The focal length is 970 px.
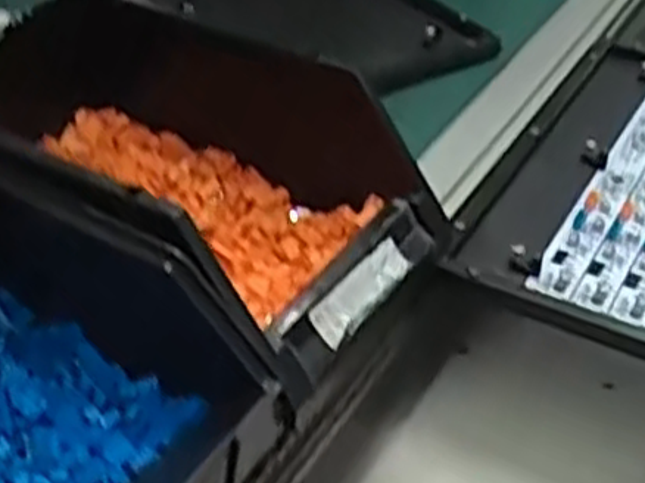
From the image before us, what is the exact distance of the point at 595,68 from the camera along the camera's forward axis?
720 mm

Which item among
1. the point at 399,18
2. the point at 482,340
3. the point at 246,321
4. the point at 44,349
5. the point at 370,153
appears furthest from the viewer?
the point at 399,18

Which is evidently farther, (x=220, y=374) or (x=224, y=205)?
(x=224, y=205)

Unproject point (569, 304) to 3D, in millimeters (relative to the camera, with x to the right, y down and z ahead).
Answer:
(133, 34, 520)

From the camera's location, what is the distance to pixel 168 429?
421 mm

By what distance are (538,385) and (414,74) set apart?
0.914 ft

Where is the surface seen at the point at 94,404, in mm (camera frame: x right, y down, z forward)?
(-102, 73, 434)

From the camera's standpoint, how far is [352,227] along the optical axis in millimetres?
512

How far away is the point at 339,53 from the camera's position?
79.9 cm

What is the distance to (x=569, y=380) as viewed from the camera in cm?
62.9

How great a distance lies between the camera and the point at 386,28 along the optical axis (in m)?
0.769

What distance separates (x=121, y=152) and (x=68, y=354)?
14.6 cm

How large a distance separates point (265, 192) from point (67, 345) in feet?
0.476

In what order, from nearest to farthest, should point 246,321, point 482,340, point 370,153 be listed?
point 246,321, point 370,153, point 482,340

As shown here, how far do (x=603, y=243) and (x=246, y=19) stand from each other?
405 millimetres

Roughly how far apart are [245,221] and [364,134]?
0.274 ft

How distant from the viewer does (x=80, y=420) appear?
42.7 cm

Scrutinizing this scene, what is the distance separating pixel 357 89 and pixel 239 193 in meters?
0.099

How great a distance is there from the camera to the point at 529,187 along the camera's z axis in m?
0.616

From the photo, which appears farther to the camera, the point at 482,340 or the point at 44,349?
the point at 482,340

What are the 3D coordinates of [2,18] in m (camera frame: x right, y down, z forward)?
(-0.166, -0.115, 0.506)

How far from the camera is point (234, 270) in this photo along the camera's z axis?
0.504 meters

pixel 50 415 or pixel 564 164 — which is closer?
pixel 50 415
